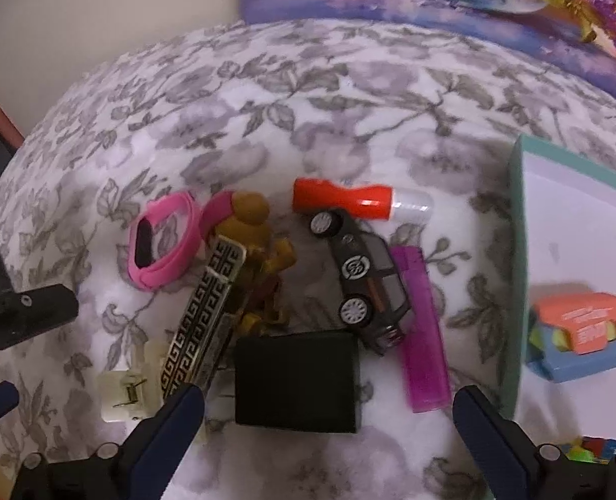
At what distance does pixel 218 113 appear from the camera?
248mm

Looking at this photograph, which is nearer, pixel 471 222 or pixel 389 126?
pixel 471 222

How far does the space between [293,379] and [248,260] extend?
0.051 meters

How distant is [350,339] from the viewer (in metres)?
0.114

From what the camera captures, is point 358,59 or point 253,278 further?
point 358,59

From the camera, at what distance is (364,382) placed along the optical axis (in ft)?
0.433

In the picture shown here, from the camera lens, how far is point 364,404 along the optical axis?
0.127 meters

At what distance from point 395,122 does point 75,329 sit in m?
0.275

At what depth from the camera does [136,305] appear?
17.3 centimetres

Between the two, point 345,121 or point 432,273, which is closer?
point 432,273

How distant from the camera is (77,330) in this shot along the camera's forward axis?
0.571ft

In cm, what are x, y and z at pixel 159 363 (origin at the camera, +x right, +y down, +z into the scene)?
(-7.1, 5.1, 12.6)

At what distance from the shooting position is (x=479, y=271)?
14.7 centimetres

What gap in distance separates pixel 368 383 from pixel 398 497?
59 millimetres

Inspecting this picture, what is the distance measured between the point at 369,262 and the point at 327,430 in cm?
6.9

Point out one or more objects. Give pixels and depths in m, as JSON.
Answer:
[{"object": "black box", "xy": [298, 382], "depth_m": 0.111}, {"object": "red tube", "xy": [345, 198], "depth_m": 0.156}, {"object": "pink wristband", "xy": [164, 239], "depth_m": 0.193}, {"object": "toy car", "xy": [365, 284], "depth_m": 0.120}, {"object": "patterned bar", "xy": [204, 323], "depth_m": 0.121}, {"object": "teal-rimmed white tray", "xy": [516, 264], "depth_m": 0.131}]

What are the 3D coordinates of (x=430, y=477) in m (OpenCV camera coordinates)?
(0.055, 0.102, 0.104)

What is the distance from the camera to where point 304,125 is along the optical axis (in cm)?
21.8
